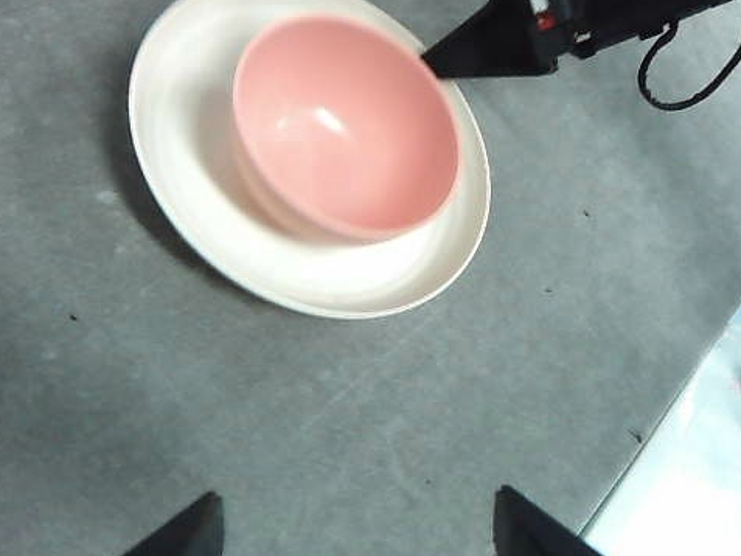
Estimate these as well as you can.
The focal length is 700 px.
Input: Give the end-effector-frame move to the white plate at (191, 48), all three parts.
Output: left: 3.8 inches, then up: 3.4 inches, then forward: 12.7 inches
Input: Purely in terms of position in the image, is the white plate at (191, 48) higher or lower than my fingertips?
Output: higher
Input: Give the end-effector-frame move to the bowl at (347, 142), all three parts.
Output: left: 0.4 inches, then up: 1.4 inches, then forward: 13.1 inches
